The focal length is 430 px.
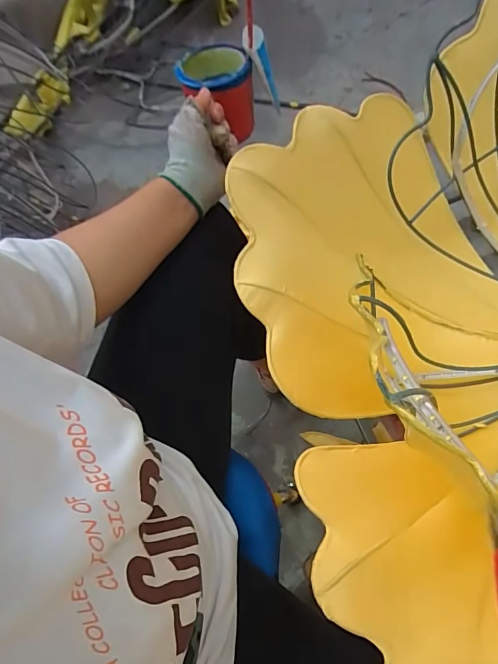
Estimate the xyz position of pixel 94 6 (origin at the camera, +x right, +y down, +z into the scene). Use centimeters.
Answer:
(-36.1, -75.2, 124.0)

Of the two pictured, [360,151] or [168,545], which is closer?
[168,545]

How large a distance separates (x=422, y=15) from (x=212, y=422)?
1.11m

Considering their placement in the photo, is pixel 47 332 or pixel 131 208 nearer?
pixel 47 332

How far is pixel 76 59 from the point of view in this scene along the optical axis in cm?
128.4

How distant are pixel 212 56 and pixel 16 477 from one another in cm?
52.2

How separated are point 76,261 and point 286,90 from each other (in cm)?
89.9

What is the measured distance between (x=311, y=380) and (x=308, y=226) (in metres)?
0.17

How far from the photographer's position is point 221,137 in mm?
530

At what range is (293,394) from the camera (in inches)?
17.18

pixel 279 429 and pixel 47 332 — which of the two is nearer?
pixel 47 332

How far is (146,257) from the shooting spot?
483mm

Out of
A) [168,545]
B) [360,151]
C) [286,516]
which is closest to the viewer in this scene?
[168,545]

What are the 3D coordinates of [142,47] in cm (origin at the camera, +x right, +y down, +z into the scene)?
(-25.5, -67.5, 125.0)

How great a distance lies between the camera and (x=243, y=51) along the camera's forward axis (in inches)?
21.95

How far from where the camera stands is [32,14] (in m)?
1.31

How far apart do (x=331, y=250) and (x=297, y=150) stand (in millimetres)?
110

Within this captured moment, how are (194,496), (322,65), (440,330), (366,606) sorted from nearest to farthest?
(366,606), (194,496), (440,330), (322,65)

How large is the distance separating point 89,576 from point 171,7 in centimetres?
128.0

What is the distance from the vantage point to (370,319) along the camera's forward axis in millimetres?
312

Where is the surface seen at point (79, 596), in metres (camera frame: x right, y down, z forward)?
(-0.088, 0.140, 0.206)

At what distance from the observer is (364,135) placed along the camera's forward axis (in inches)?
21.27

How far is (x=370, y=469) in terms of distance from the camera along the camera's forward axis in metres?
0.41
